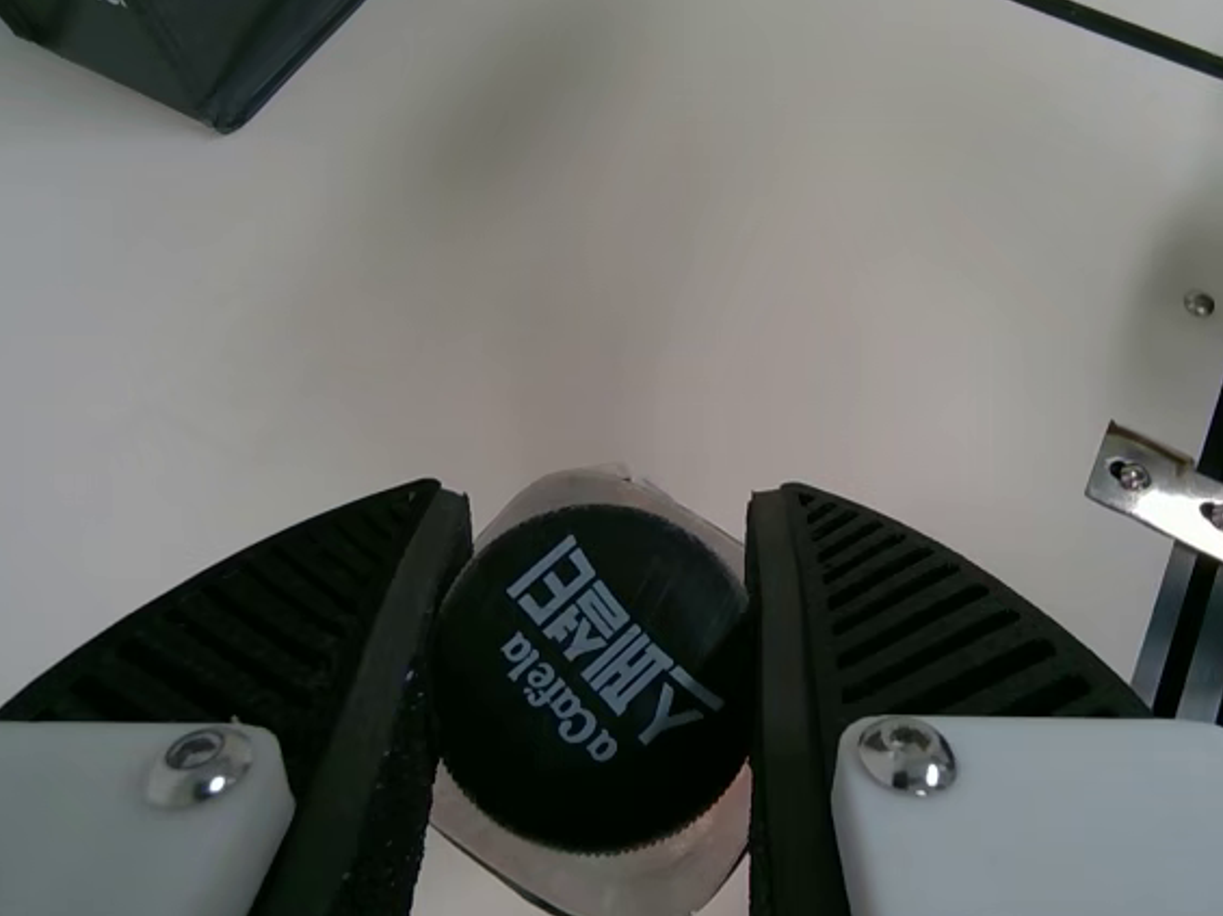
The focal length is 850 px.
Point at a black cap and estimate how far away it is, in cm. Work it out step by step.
Location: (594, 678)
Edge pixels: (593, 505), (593, 849)
Size in the image = 849 − 505 = 344 px
Actual size ≈ 3.9 cm
Depth = focal length × actual size ÷ size in the image = 850 × 3.9 ÷ 344 = 9.6 cm
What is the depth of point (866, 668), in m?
0.09
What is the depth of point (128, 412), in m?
0.35
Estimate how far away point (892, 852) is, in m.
0.06
